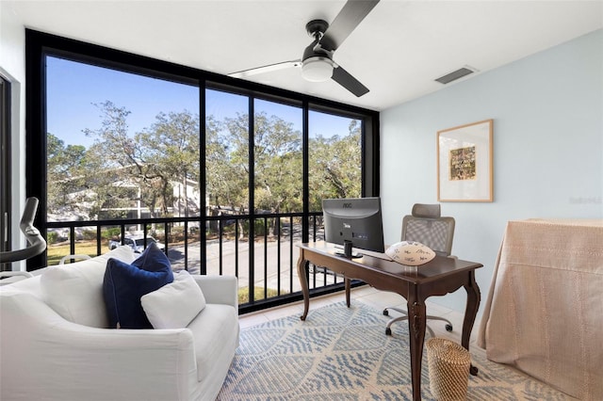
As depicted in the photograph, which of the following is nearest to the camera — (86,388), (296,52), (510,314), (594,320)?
(86,388)

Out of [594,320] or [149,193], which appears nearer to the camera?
[594,320]

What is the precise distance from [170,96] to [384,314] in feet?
9.72

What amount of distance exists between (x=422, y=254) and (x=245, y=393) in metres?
1.37

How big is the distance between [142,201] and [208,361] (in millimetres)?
1649

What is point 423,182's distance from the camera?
128 inches

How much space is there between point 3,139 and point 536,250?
358cm

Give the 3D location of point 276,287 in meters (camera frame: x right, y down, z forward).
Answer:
(-0.29, 1.01, 3.20)

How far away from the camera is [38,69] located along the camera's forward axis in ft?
6.66

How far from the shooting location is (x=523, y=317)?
187 cm

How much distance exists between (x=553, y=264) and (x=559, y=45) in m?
1.75

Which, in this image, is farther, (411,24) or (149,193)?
(149,193)

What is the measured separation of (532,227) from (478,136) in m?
1.23

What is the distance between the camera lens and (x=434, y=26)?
1.94 meters

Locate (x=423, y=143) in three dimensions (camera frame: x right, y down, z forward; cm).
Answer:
(144, -67, 325)

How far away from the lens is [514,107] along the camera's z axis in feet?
8.11

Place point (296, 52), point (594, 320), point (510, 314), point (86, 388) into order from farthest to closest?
1. point (296, 52)
2. point (510, 314)
3. point (594, 320)
4. point (86, 388)

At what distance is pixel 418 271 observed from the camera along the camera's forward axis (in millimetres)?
1717

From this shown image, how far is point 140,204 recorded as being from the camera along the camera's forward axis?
96.0 inches

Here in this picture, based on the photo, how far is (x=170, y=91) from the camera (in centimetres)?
256

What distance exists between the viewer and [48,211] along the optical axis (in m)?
2.11

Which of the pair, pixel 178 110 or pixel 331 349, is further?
pixel 178 110

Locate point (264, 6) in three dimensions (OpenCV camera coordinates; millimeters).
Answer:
(-234, -1223, 1729)
